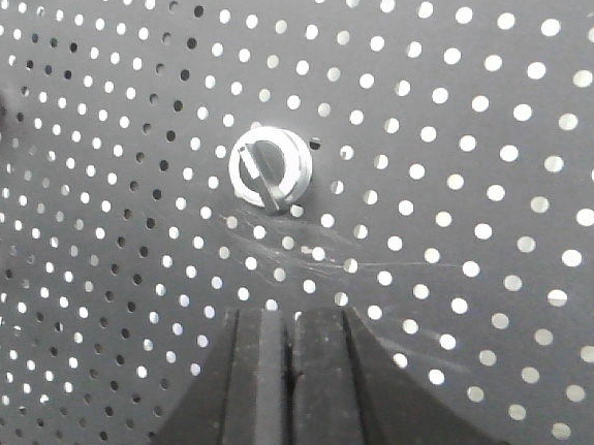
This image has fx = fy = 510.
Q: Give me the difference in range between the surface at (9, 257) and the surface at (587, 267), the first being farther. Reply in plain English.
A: Roughly 12.5 cm farther from the camera.
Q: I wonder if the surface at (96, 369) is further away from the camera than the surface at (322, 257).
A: Yep
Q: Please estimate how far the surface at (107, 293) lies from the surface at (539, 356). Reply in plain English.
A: Around 21.2 cm, point to point.
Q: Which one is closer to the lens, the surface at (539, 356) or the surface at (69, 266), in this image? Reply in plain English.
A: I'd say the surface at (539, 356).
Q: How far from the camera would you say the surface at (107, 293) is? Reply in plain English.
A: It's 28.0 cm away.
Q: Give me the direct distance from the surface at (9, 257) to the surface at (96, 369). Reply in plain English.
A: 9.2 cm or so.
